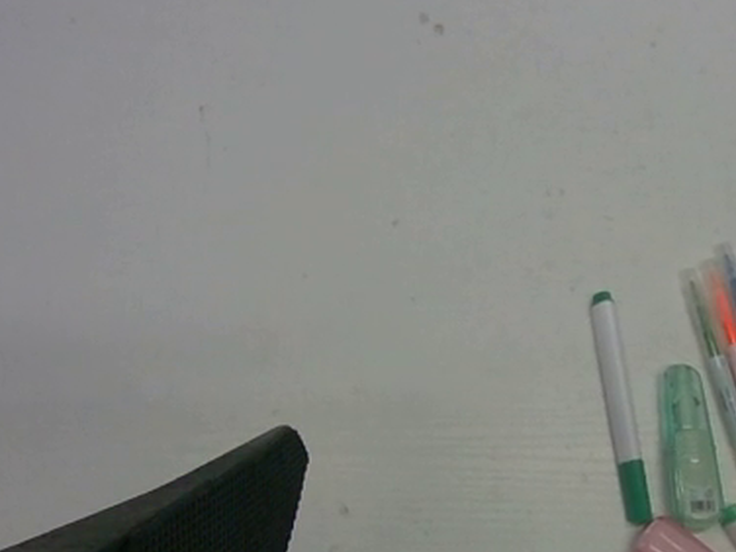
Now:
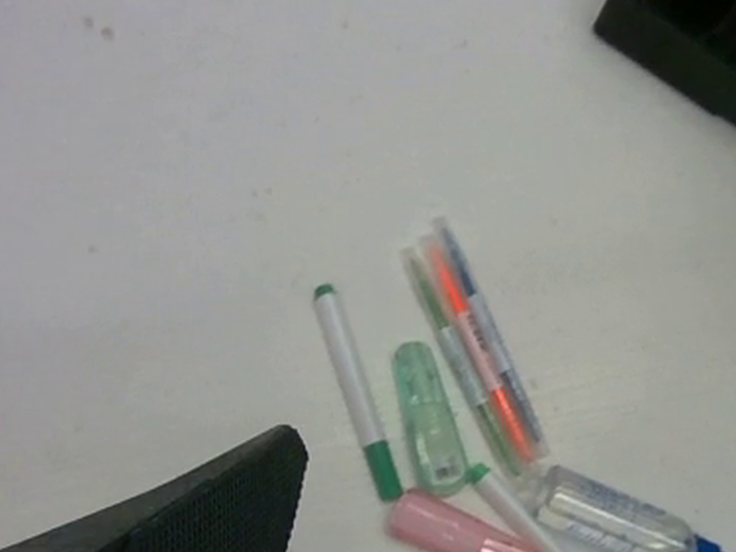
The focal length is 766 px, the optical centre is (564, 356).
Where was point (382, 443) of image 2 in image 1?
[638, 463]
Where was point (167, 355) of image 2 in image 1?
[447, 335]
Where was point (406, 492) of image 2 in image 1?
[656, 519]
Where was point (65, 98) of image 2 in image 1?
[396, 83]
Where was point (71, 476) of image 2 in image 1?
[344, 435]
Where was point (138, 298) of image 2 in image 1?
[429, 276]
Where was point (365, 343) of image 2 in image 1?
[634, 358]
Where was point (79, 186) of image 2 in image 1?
[395, 164]
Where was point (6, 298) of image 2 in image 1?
[317, 256]
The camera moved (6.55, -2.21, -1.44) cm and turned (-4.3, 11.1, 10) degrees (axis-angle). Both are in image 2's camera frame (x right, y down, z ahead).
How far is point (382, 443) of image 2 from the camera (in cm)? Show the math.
In image 1: (638, 463)
Lens distortion: small
Corrected for the turn = (638, 463) rotated by (4.3, -11.1, -10) degrees = (502, 403)
Disparity in x = 502 - 382 = 120 px
Pixels from centre = 502 - 564 = -62 px
Depth = (focal length × move right - pixels from centre × move ahead) / disparity = (766 × 6.55 - (-62) × (-1.44)) / 120 = (5017.3 - 89.28) / 120 = 4928.02 / 120 = 41.1 cm
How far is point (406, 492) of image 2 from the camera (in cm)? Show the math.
In image 1: (656, 519)
Lens distortion: small
Corrected for the turn = (656, 519) rotated by (4.3, -11.1, -10) degrees = (529, 454)
Disparity in x = 529 - 406 = 123 px
Pixels from centre = 529 - 564 = -35 px
Depth = (focal length × move right - pixels from centre × move ahead) / disparity = (766 × 6.55 - (-35) × (-1.44)) / 123 = (5017.3 - 50.4) / 123 = 4966.9 / 123 = 40.4 cm
